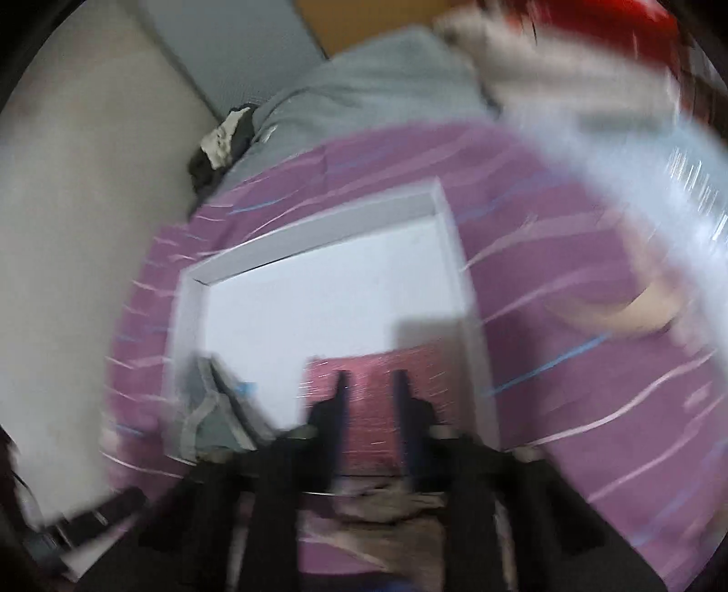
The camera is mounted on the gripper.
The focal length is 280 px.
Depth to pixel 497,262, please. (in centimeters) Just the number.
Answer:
16.3
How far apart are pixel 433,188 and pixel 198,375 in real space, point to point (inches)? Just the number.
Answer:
9.9
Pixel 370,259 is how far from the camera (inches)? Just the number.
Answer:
8.5
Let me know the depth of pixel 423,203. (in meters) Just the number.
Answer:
0.192
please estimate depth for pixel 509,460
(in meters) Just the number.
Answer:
0.065
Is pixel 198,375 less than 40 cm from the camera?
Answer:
Yes.
